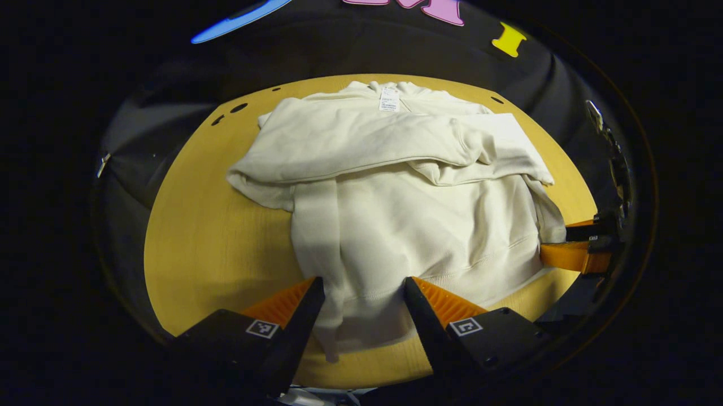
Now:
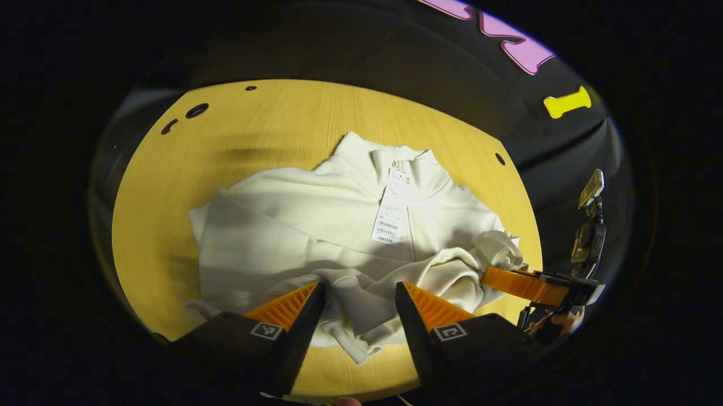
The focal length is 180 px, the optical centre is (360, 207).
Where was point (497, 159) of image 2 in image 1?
[495, 100]
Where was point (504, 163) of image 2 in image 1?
[502, 103]
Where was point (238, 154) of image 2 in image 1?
hidden
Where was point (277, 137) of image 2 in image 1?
hidden
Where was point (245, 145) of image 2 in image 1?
hidden
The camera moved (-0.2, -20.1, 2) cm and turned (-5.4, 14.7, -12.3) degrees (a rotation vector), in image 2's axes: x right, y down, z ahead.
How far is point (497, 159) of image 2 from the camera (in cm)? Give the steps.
Match in image 1: (495, 100)
Lens distortion: too large to triangulate
Depth ≈ 44.1 cm
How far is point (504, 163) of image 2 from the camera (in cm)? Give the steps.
Match in image 1: (502, 103)
Lens distortion: too large to triangulate
Depth ≈ 44.8 cm
